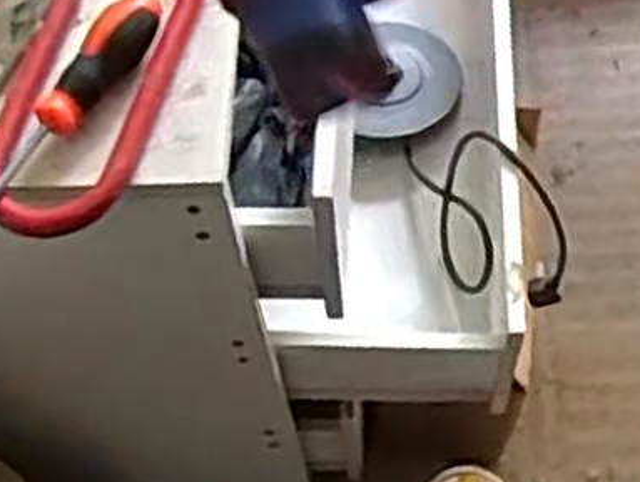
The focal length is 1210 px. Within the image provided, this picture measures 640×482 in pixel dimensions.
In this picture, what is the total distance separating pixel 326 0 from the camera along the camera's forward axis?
0.524m

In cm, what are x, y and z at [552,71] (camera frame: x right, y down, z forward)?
(30.2, -22.1, 156.1)

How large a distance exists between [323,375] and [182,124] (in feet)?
1.130

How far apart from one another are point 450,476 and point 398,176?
28.1 cm

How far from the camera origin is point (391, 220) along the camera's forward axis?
3.631 ft

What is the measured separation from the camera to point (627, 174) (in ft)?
4.846

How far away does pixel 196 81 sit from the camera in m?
0.713

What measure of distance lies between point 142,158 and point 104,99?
4.7 cm

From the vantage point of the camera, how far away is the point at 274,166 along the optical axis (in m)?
0.857

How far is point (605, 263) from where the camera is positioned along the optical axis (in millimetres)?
1419

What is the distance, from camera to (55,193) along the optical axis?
0.680 meters

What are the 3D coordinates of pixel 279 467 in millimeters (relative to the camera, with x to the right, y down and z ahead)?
(-38, 216, 1152)

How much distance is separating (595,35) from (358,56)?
44.17 inches

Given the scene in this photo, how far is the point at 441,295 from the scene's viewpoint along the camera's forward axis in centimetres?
108.0

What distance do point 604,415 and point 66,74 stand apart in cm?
84.2

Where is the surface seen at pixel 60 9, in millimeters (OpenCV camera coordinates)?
(-159, -142, 742)

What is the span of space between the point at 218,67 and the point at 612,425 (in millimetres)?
790

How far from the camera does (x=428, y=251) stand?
43.59 inches
